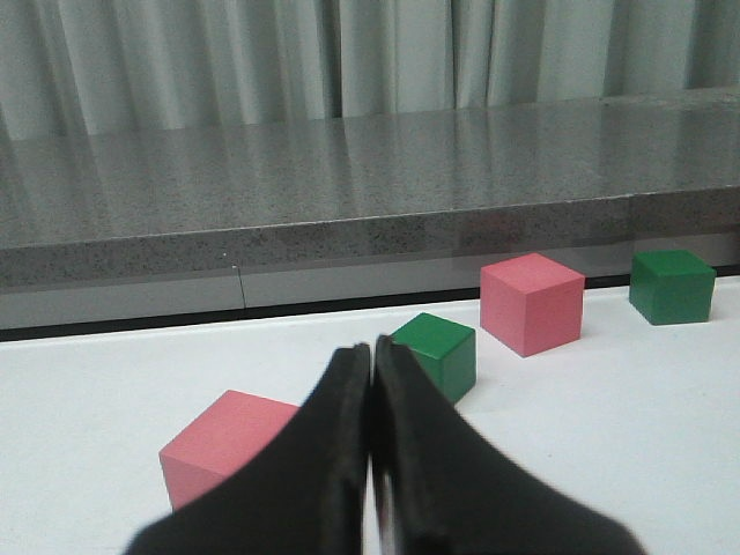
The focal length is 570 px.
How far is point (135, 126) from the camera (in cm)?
114.0
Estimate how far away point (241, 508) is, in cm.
6.1
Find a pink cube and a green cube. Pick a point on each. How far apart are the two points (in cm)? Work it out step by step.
Pink cube: pixel (530, 294), depth ≈ 44.4 cm
Green cube: pixel (672, 282), depth ≈ 48.0 cm
Difference in the image plane ≈ 12.9 cm
Depth difference = 48.0 − 44.4 = 3.6 cm
Straight-line distance = √(difference in the image plane² + depth difference²) = √(12.9² + 3.6²) = 13.4 cm
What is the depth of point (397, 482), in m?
0.075
